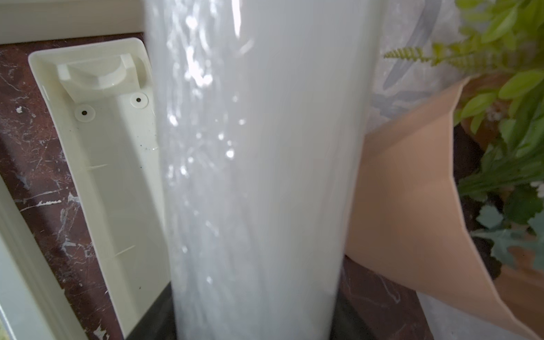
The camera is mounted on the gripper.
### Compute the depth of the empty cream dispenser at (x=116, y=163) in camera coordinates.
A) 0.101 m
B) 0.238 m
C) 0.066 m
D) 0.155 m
B

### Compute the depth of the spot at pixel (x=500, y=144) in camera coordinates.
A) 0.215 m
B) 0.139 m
A

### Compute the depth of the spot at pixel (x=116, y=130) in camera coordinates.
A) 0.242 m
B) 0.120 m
A

